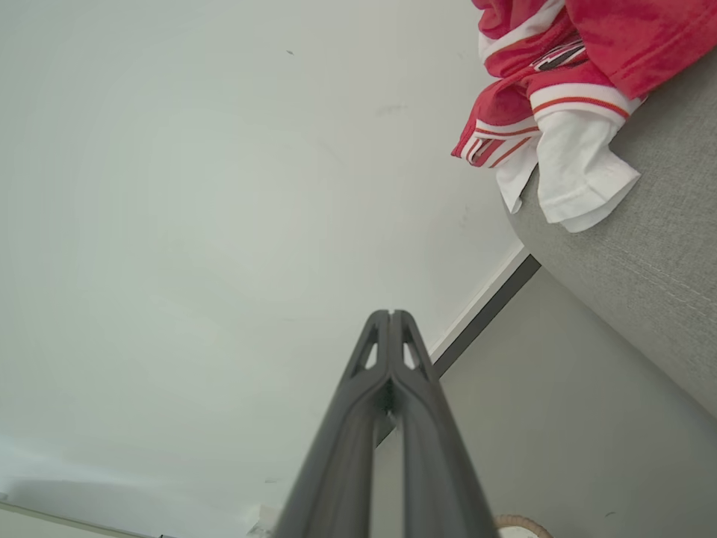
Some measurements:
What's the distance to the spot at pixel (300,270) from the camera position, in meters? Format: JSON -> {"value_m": 0.703}
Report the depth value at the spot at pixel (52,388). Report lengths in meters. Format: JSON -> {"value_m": 0.782}
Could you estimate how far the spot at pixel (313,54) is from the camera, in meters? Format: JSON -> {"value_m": 0.560}
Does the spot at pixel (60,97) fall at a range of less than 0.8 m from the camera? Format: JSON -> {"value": true}
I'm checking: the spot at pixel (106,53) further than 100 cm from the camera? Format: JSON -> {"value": false}
